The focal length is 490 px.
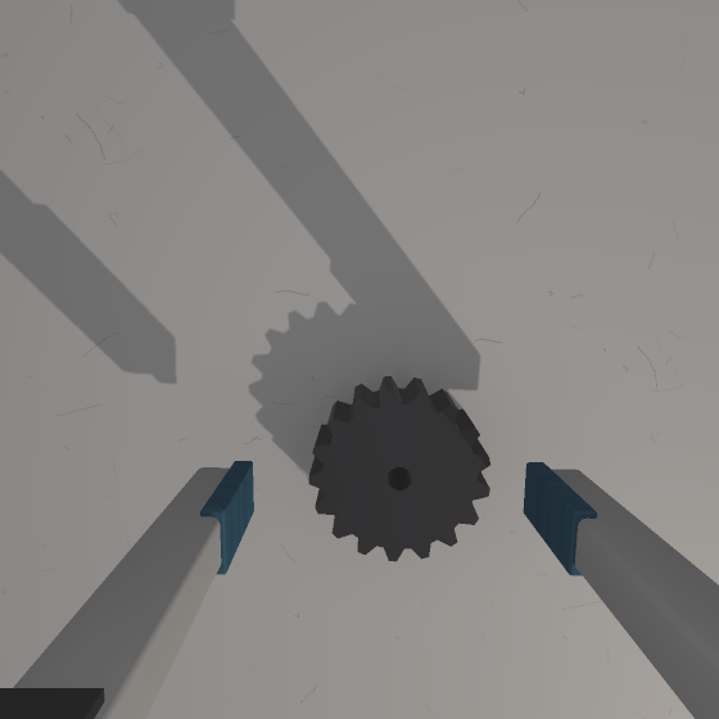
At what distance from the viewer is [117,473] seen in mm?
161

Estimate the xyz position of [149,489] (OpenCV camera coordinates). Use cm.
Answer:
(-7.0, 4.3, 16.2)

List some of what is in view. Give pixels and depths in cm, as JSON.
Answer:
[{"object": "gear", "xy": [390, 444], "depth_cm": 13.7}]

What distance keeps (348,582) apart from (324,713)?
54mm

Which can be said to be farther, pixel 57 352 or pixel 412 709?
pixel 412 709

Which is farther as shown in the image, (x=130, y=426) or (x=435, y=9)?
(x=130, y=426)

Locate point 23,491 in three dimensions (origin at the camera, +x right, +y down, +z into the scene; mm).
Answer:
(-112, 44, 163)

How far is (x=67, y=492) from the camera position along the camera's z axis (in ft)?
0.533

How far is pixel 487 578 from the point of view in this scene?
165 millimetres

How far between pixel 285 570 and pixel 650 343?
0.456ft

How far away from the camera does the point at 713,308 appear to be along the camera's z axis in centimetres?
14.7

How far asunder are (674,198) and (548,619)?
0.141 metres

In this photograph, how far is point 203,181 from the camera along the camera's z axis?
0.143m

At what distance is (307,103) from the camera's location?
0.139 m

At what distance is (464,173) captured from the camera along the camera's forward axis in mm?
141

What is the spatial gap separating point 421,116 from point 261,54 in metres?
0.048

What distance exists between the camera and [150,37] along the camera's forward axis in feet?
0.448
